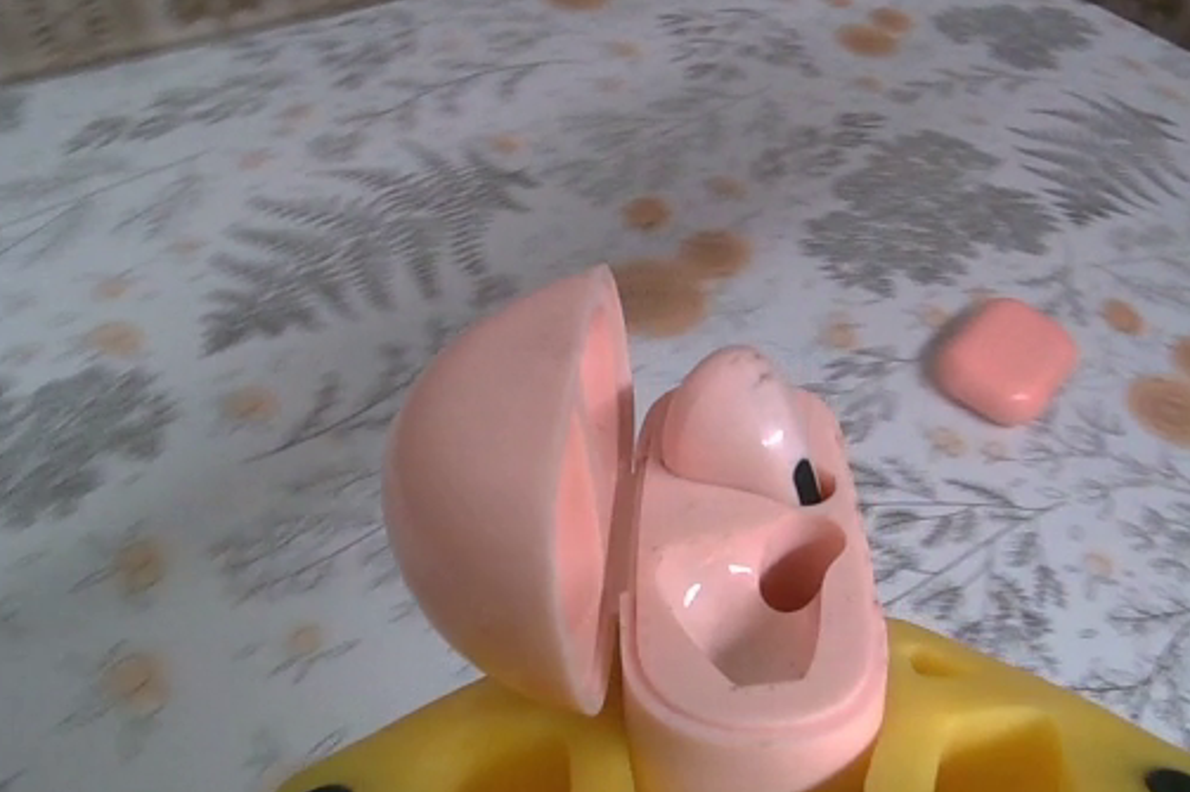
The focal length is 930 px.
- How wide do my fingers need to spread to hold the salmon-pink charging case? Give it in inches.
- 1.7 in
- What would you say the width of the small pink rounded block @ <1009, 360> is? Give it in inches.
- 1.7 in
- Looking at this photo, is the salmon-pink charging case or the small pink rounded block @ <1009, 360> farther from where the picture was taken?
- the small pink rounded block
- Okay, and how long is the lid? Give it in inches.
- 1.2 in
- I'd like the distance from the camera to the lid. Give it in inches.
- 2.5 in
